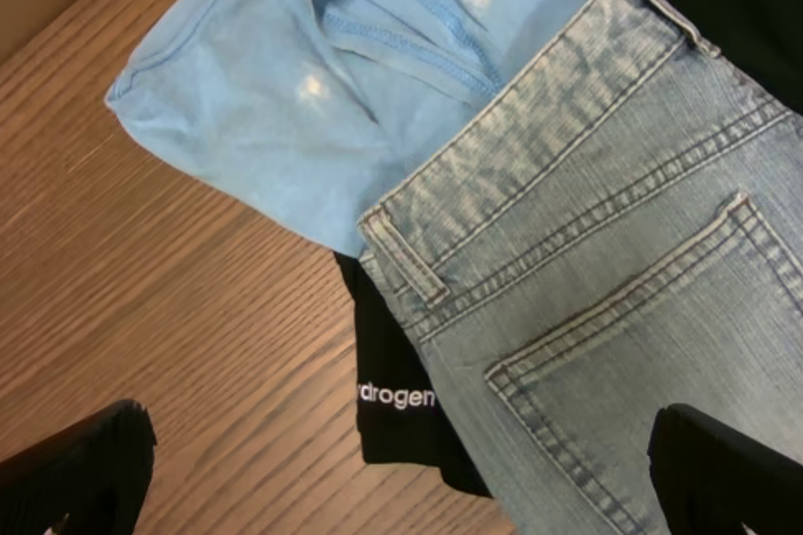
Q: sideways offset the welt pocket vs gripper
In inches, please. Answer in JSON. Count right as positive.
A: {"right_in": 5.2}
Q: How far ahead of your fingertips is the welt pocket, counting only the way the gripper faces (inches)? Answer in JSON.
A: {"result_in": 4.4}
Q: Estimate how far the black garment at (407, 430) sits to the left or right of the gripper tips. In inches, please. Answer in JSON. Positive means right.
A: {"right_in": 0.1}
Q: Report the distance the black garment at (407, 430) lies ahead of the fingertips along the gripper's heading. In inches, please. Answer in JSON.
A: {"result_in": 4.9}
